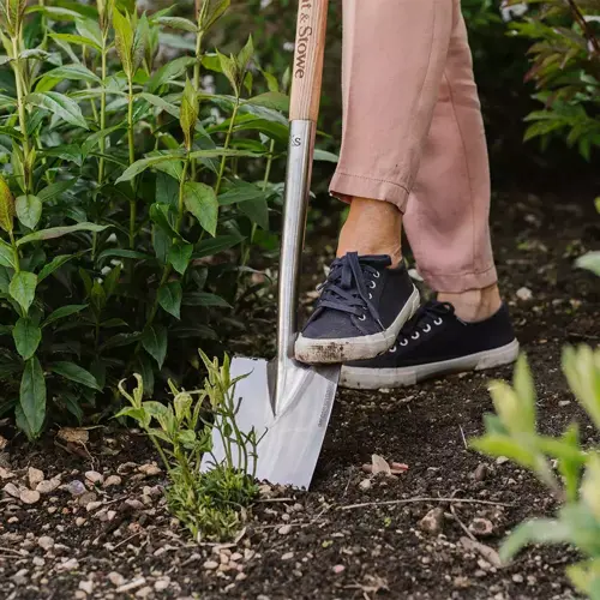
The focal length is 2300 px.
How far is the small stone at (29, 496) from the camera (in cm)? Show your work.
Edge pixels: (19, 496), (40, 496)
Actual size ~ 2.8 cm
Apparent size = 40 - 19 = 21 px
Depth = focal length * actual size / apparent size = 2300 * 2.8 / 21 = 306.7 cm
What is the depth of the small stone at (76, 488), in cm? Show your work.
Edge pixels: (69, 492), (83, 483)
Actual size ~ 2.2 cm
Apparent size = sqrt((83 - 69)**2 + (492 - 483)**2) = 17 px
Depth = focal length * actual size / apparent size = 2300 * 2.2 / 17 = 297.6 cm
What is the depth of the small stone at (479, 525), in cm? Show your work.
Edge pixels: (468, 527), (493, 527)
Actual size ~ 3.2 cm
Apparent size = 493 - 468 = 25 px
Depth = focal length * actual size / apparent size = 2300 * 3.2 / 25 = 294.4 cm
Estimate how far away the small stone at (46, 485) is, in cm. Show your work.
Edge pixels: (37, 491), (57, 477)
Actual size ~ 3.3 cm
Apparent size = sqrt((57 - 37)**2 + (491 - 477)**2) = 24 px
Depth = focal length * actual size / apparent size = 2300 * 3.3 / 24 = 316.2 cm
